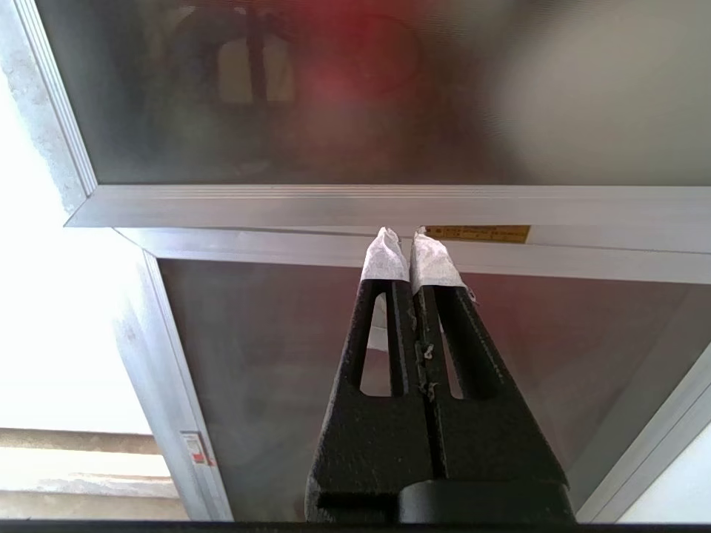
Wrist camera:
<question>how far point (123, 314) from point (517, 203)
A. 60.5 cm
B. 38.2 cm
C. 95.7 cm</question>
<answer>B</answer>
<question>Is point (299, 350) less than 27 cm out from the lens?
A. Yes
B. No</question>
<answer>B</answer>
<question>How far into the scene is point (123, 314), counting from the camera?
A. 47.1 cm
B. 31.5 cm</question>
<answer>A</answer>
